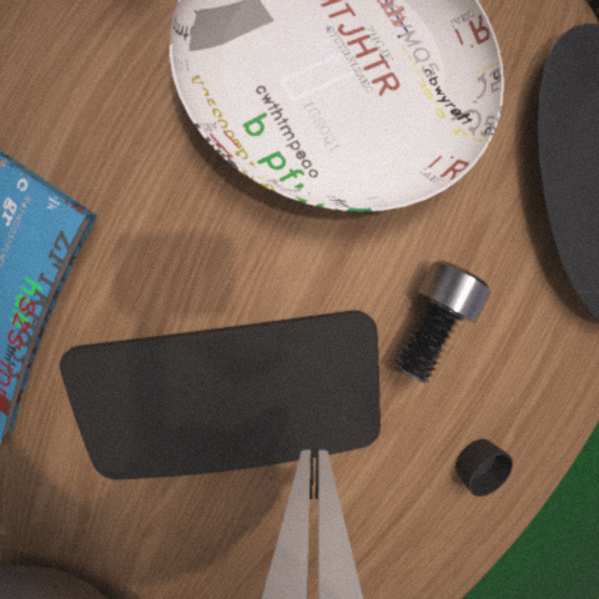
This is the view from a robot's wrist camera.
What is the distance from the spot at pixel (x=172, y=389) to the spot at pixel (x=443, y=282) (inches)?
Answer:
5.0 inches
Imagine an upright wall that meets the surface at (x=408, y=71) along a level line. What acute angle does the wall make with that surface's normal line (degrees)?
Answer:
0°
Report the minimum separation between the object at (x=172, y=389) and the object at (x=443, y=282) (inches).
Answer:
0.3 inches
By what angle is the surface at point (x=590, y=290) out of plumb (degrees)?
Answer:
72°
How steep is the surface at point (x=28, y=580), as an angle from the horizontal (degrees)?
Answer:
61°
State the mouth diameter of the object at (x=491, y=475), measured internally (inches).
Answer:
1.2 inches
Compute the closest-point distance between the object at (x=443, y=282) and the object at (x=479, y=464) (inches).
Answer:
2.8 inches
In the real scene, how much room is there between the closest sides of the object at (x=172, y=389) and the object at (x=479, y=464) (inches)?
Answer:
2.5 inches
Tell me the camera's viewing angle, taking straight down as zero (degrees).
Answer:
14°
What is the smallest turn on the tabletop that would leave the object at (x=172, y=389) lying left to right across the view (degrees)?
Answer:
6°
